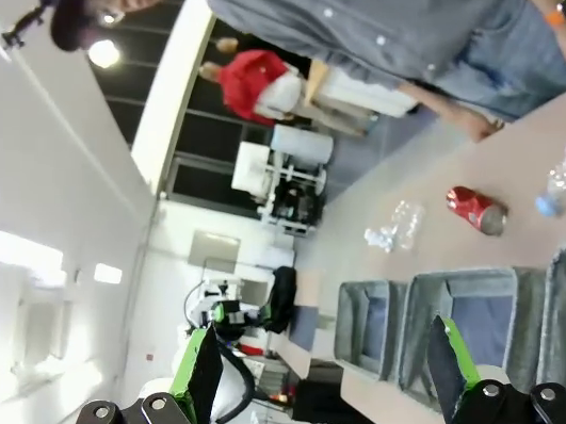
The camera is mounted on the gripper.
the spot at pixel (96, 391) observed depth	392 cm
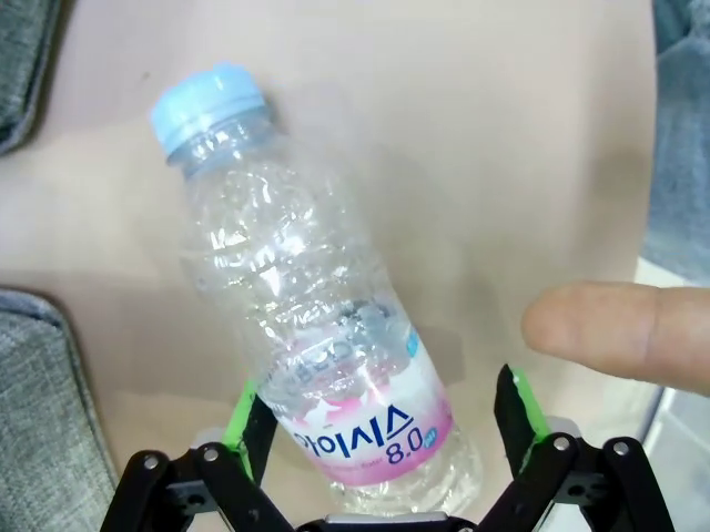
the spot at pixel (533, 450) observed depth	9 cm
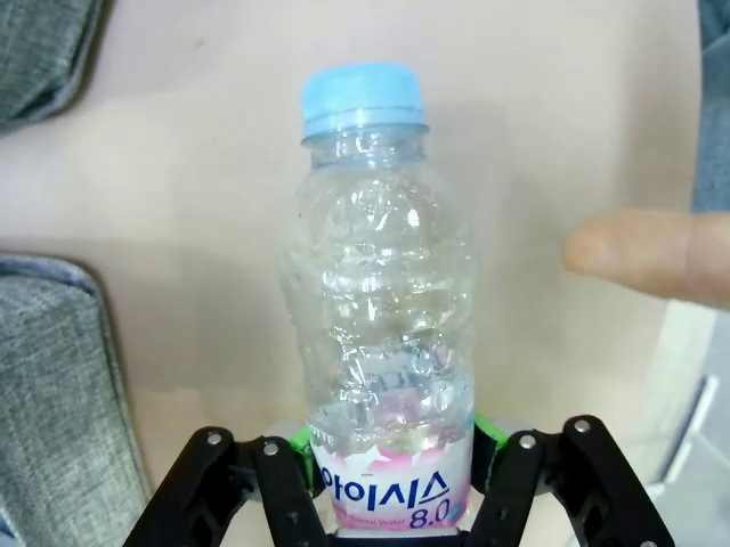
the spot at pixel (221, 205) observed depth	14 cm
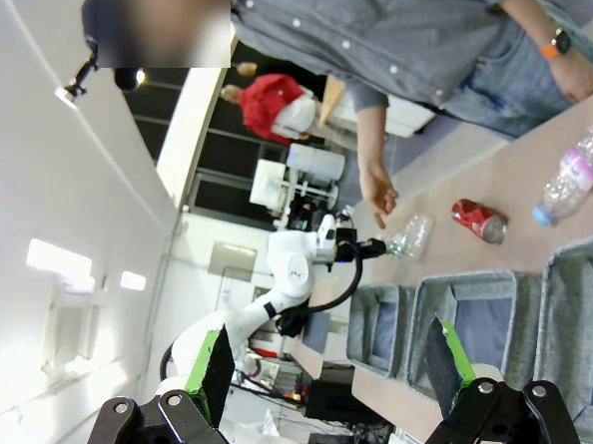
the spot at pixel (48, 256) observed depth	212 cm
